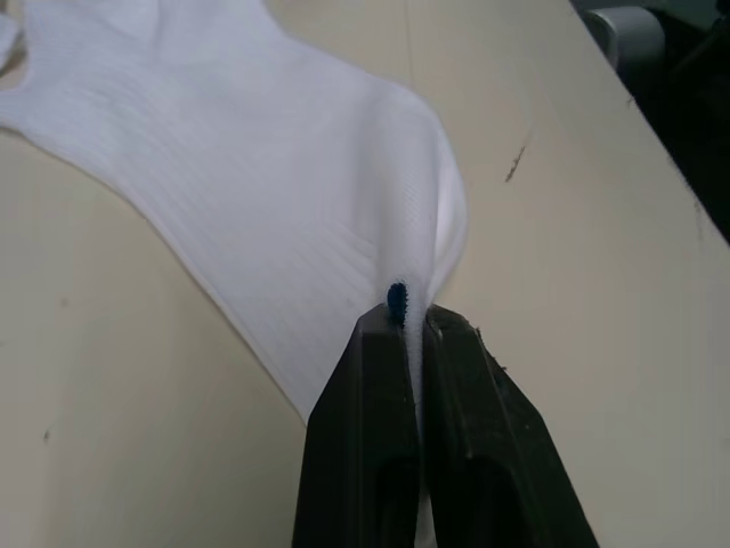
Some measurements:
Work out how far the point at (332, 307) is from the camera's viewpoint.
~10.6 centimetres
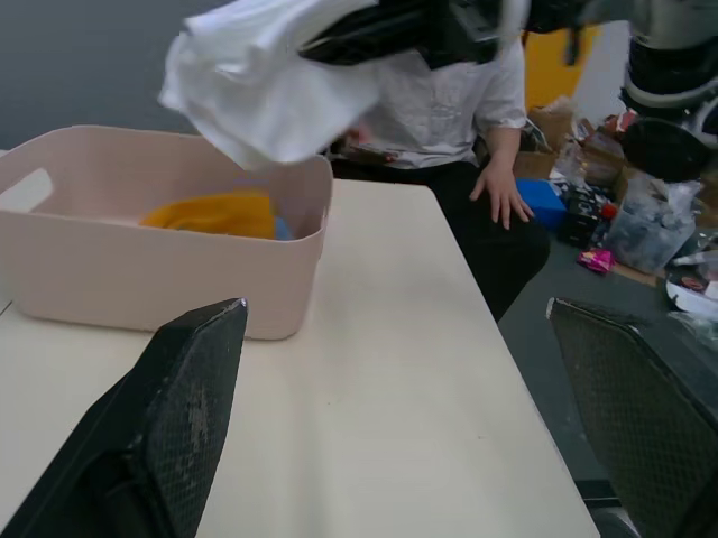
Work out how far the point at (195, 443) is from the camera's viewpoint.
~6.8 centimetres
